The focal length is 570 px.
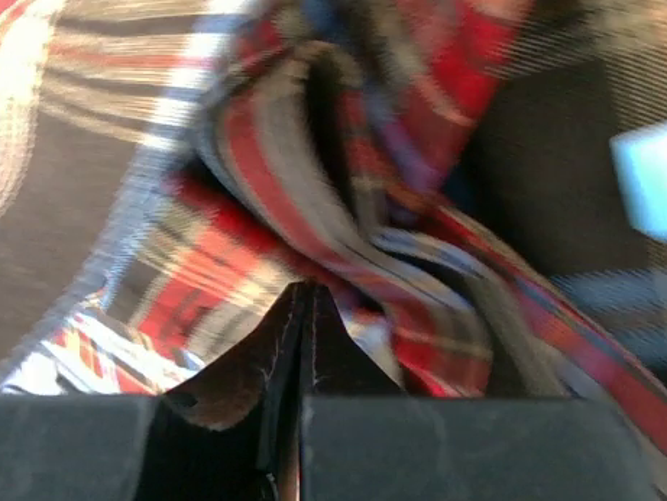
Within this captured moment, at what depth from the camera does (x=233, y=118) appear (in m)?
0.118

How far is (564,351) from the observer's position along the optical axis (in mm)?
111

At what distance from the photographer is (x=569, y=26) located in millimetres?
94

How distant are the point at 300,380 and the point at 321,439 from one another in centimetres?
6.2

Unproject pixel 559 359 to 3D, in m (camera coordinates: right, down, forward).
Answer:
(0.044, 0.021, 0.112)

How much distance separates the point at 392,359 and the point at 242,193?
0.183ft

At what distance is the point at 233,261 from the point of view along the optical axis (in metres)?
0.146

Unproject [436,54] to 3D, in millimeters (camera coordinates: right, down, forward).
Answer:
(17, -32, 92)

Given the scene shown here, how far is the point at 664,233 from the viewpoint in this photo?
98mm

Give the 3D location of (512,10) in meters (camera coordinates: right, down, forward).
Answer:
(0.026, -0.035, 0.081)

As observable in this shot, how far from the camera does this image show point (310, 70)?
10.8 centimetres

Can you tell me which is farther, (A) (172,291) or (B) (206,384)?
(A) (172,291)

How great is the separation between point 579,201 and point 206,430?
0.086 m

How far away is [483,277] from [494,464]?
0.087 m

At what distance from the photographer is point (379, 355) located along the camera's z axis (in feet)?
0.476

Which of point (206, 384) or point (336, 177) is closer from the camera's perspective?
point (206, 384)

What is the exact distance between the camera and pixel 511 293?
0.373 ft

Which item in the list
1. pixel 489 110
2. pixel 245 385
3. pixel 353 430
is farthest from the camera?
pixel 489 110

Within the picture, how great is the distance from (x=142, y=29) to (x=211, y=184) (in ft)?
0.133

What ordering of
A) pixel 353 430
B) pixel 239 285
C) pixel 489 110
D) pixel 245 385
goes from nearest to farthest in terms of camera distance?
1. pixel 353 430
2. pixel 245 385
3. pixel 489 110
4. pixel 239 285

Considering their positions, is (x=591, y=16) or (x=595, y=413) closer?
(x=595, y=413)

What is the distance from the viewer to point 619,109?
0.094m

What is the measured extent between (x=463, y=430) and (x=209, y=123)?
0.102 m
